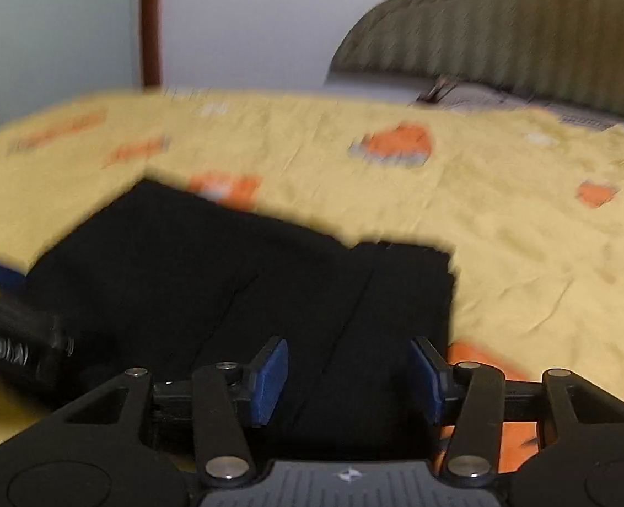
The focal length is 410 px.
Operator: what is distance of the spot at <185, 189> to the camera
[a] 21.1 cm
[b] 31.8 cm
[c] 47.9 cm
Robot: [b] 31.8 cm
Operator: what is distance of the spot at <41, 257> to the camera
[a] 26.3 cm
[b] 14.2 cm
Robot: [a] 26.3 cm
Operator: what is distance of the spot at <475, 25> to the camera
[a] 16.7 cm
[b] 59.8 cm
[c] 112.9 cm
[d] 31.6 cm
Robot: [c] 112.9 cm
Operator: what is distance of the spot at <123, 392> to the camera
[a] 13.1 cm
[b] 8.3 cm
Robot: [b] 8.3 cm
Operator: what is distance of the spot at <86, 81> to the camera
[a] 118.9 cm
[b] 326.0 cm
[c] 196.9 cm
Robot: [a] 118.9 cm
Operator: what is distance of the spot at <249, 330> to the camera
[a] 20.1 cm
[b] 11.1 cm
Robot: [a] 20.1 cm
